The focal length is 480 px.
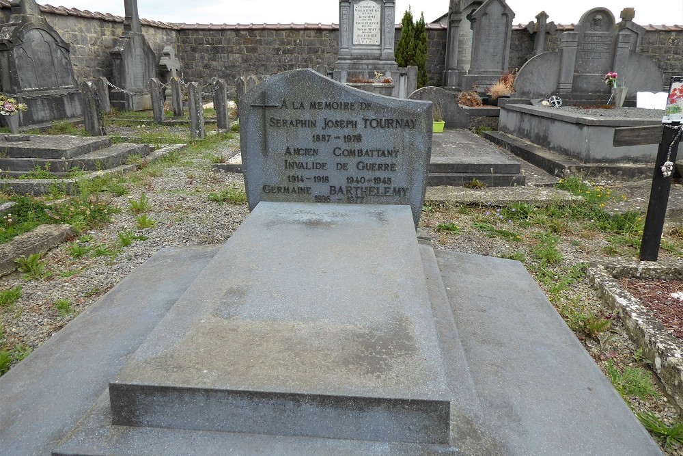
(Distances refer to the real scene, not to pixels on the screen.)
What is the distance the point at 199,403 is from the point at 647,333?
7.78 ft

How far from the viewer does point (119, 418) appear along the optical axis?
56.2 inches

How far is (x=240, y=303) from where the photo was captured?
1.83 meters

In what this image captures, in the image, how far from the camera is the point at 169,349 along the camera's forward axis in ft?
5.11

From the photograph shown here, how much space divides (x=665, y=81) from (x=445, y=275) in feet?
37.8

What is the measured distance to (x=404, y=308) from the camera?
179 centimetres

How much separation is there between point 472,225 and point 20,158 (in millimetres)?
5464

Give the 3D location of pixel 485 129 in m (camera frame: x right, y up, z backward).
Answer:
(2.93, 2.00, -9.75)

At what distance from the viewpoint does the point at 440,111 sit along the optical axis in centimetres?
925

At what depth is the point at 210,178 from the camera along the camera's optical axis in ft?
20.2

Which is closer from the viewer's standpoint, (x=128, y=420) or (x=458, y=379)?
(x=128, y=420)

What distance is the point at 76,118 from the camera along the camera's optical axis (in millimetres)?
9594

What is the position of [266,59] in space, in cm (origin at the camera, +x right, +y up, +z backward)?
(-245, 553, -1571)

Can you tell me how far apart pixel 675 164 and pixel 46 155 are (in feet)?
25.4

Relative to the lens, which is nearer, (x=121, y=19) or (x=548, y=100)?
(x=548, y=100)

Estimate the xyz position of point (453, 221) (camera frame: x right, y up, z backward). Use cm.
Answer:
(108, 6, -462)

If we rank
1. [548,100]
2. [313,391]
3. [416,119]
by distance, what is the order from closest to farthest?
[313,391] → [416,119] → [548,100]

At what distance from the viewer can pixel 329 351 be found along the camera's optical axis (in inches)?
61.4

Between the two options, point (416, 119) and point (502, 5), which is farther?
point (502, 5)

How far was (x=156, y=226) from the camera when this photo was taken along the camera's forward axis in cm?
445

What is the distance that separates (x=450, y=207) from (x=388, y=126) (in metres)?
2.31

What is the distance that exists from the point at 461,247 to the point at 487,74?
30.6 feet

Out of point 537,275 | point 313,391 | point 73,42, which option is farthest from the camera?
point 73,42
